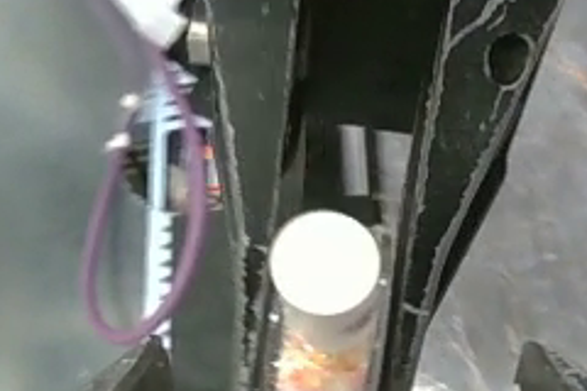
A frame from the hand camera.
what is distance of the smooth white cylindrical cap near (326, 262) to the camera
(in m)
0.14 m

